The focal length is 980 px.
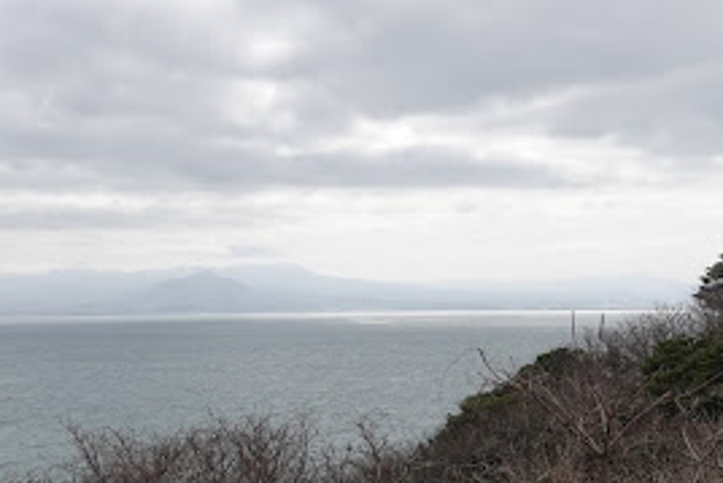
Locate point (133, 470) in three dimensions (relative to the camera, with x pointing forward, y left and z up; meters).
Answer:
(14.63, 3.52, -3.54)

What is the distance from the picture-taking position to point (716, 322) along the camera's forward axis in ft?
75.7

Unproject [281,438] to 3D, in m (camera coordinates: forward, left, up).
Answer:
(16.03, 1.34, -3.29)

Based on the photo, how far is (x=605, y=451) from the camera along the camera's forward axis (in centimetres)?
556

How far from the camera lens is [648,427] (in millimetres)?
12812

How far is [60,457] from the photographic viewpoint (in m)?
29.0

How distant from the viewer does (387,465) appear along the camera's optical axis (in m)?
16.8

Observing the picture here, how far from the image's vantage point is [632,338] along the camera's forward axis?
28.3 m

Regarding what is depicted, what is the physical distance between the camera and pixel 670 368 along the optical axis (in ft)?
57.4

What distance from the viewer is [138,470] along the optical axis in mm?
14595

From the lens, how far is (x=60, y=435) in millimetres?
35253

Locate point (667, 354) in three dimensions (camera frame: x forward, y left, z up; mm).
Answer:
(18556, -5580, -2142)
